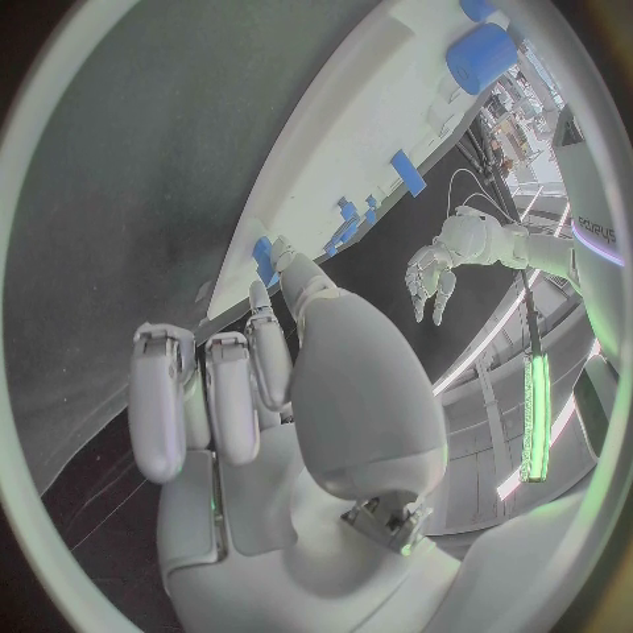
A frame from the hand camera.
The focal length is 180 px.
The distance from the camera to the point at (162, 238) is 62 millimetres.
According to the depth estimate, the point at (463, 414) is 2027 millimetres from the camera.
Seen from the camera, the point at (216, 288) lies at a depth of 135 millimetres.
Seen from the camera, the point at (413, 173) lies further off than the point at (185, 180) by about 76 millimetres.
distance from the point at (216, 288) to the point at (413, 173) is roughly 193 millimetres
